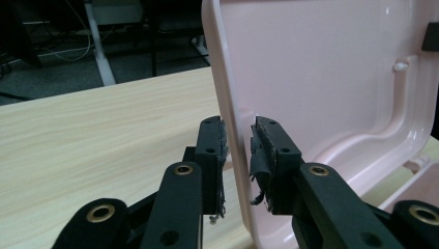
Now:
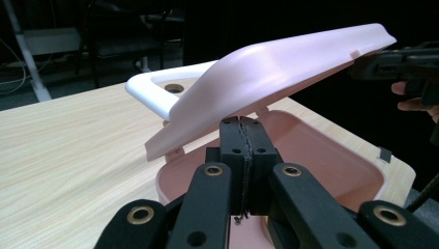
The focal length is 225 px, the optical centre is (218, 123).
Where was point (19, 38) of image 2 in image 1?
[87, 7]
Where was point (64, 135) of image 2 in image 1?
[127, 132]
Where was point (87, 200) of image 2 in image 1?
hidden
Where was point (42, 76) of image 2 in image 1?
[104, 46]
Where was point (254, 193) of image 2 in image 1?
on the gripper
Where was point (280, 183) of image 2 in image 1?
on the gripper
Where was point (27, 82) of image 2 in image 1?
[91, 51]
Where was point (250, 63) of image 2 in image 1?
moved
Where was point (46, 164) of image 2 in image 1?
[107, 169]
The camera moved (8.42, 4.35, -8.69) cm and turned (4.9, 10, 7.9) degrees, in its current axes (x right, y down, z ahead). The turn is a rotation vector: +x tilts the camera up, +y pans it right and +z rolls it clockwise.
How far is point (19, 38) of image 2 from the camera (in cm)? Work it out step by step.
Same point in image 1: (87, 7)
Lens distortion: small
Corrected for the turn = (87, 7) rotated by (-4.9, -10, -7.9) degrees = (19, 40)
Disparity in y = 40 - 38 = 2 px, too small to triangulate
Estimated depth ≈ 125.9 cm
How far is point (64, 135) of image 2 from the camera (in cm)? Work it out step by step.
Same point in image 1: (127, 132)
Lens distortion: small
Corrected for the turn = (127, 132) rotated by (-4.9, -10, -7.9) degrees = (80, 170)
Disparity in y = 170 - 135 = 35 px
Pixels from centre = 170 - 123 = 47 px
Depth = (focal length * move down - pixels from centre * move ahead) / disparity = (225 * 4.35 - 47 * (-8.69)) / 35 = (978.75 - (-408.43)) / 35 = 1387.18 / 35 = 39.6 cm
